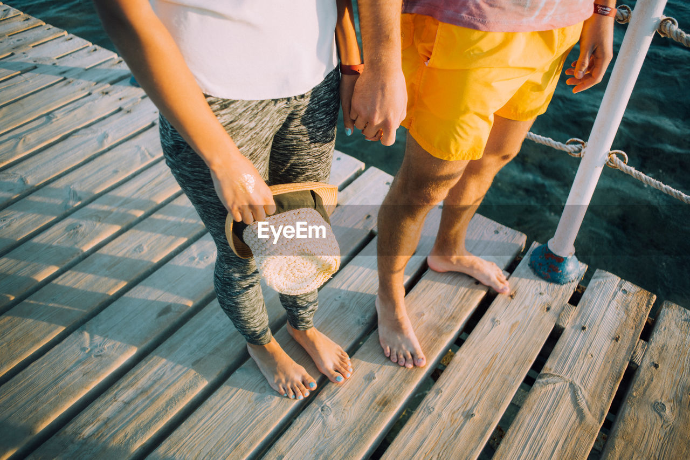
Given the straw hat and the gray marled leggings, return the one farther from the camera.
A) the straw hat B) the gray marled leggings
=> B
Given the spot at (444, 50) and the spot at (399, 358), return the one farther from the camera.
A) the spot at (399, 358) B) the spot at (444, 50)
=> A
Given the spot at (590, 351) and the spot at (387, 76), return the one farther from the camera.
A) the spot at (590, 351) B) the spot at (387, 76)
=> A
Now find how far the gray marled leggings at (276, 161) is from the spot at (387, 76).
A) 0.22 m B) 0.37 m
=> B
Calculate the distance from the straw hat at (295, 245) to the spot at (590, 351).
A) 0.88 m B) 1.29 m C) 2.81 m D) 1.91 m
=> B
